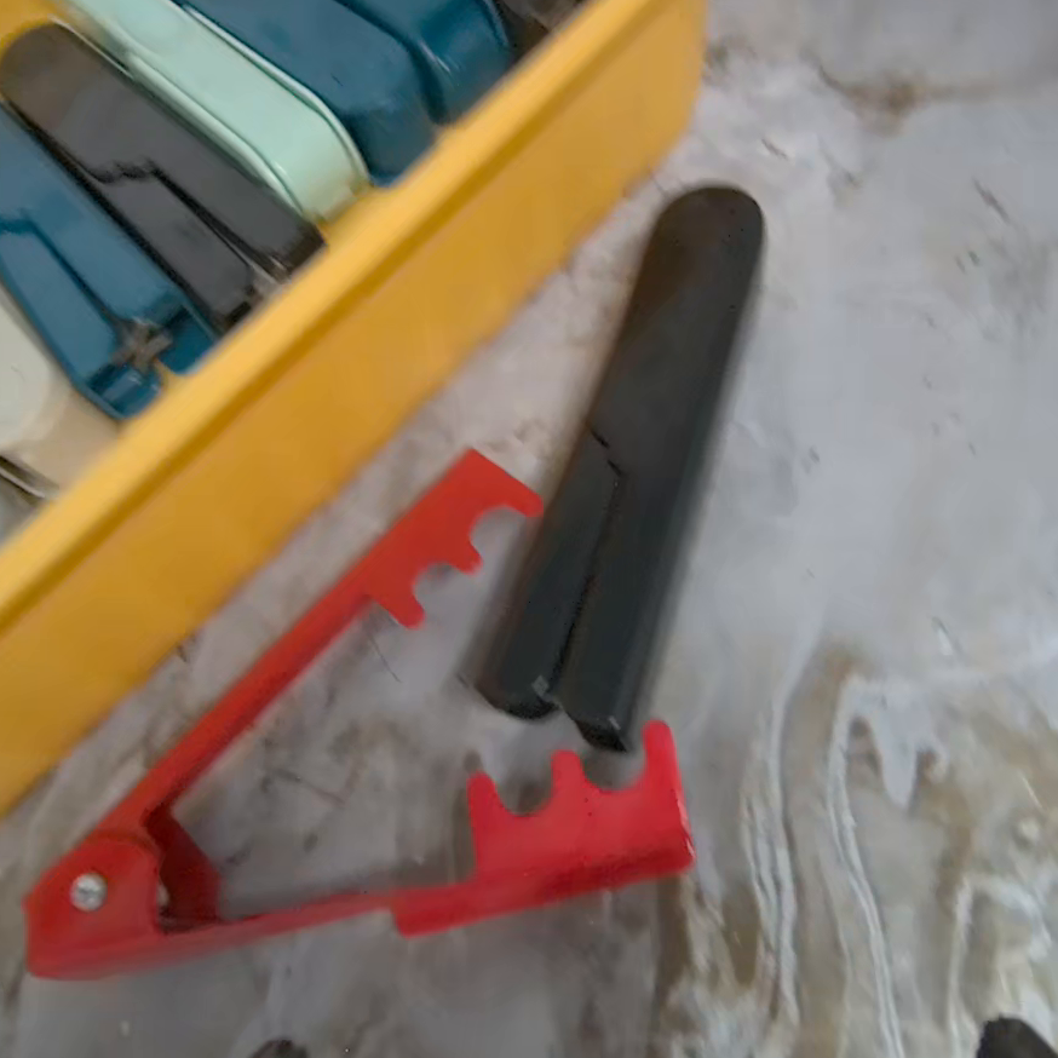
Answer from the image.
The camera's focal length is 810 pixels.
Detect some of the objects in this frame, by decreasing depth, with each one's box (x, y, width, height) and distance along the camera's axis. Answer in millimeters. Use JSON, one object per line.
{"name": "black plastic clip", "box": [477, 188, 288, 563], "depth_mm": 180}
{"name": "red plastic clip", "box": [23, 452, 671, 526], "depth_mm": 170}

